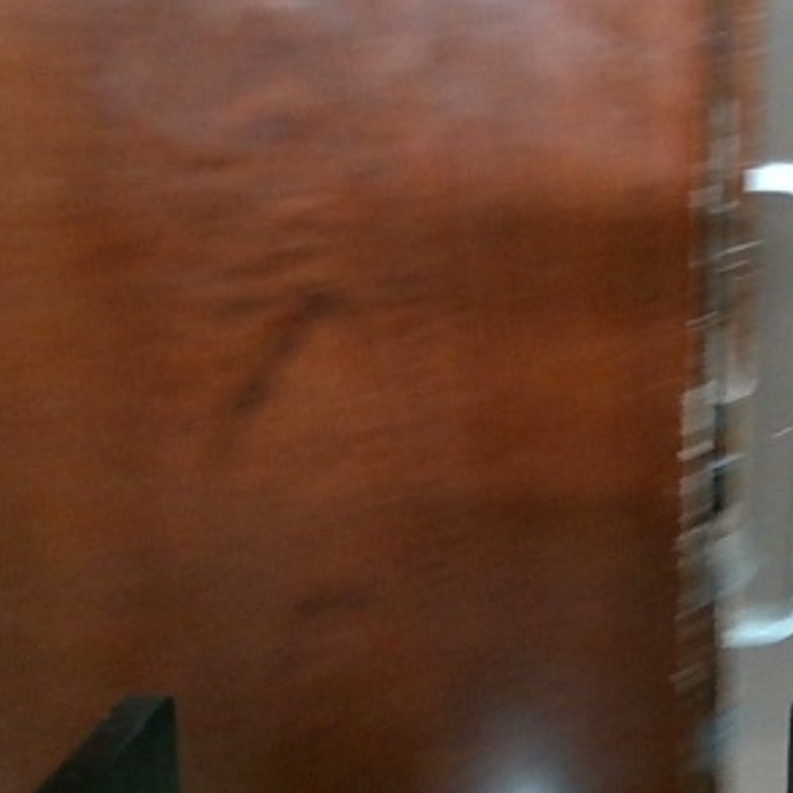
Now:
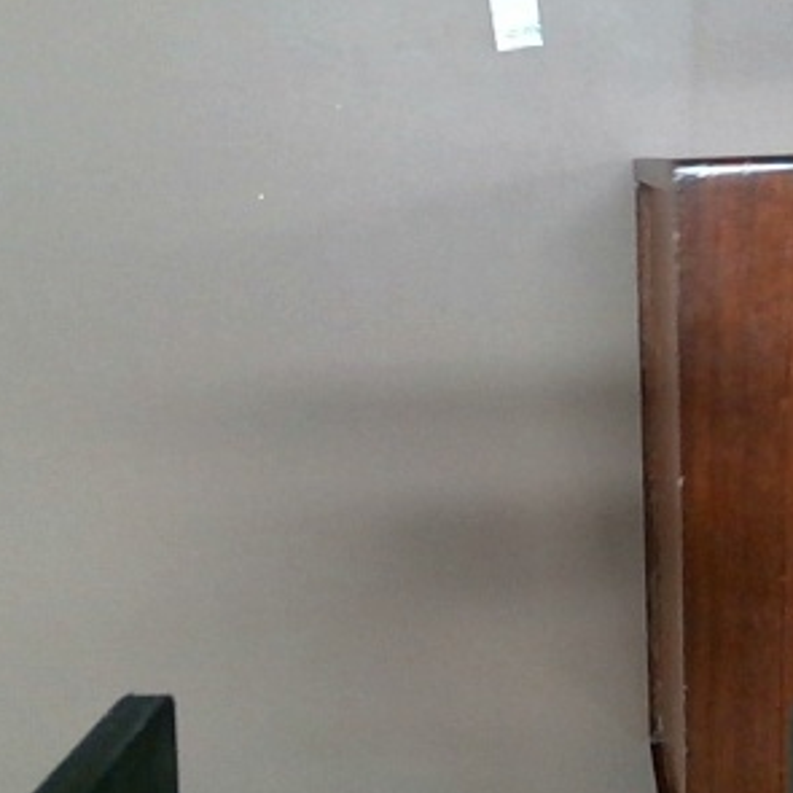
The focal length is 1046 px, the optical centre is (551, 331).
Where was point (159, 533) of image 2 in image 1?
out of view
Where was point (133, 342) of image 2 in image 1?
out of view
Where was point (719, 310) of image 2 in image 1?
out of view
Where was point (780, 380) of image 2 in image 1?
out of view
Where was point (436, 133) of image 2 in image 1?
out of view
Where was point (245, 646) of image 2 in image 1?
out of view
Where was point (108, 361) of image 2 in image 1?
out of view
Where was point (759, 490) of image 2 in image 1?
out of view
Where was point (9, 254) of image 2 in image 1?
out of view
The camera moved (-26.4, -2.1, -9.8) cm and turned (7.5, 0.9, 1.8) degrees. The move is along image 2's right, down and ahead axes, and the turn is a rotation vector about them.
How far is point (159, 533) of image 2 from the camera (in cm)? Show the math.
In image 1: out of view, so can't triangulate
Depth by eye ≈ 59.1 cm
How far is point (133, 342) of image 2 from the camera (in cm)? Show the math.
In image 1: out of view, so can't triangulate
Depth by eye ≈ 57.3 cm
